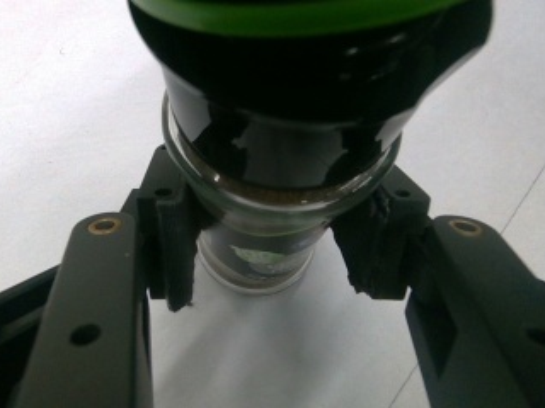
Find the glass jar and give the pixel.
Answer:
(280, 153)

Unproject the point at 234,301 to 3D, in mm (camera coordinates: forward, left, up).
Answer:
(127, 13, -34)

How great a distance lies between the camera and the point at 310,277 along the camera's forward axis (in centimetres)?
13.3

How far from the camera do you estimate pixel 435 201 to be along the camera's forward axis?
0.492 feet

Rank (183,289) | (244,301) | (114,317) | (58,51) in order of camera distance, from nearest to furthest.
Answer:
(114,317)
(183,289)
(244,301)
(58,51)

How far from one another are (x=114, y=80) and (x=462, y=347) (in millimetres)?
164

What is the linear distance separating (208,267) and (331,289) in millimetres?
44

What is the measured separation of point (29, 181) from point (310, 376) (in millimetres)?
126

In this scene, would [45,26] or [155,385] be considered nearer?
[155,385]

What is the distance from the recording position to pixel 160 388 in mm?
113

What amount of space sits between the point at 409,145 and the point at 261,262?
0.10 metres

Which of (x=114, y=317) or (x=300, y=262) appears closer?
(x=114, y=317)

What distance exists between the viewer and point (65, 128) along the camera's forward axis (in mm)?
147

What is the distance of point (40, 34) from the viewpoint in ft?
0.54

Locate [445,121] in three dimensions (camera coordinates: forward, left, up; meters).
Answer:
(0.167, -0.074, 0.036)

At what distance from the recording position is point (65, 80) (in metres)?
0.16

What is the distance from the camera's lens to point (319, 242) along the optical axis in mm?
138

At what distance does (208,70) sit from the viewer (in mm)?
32
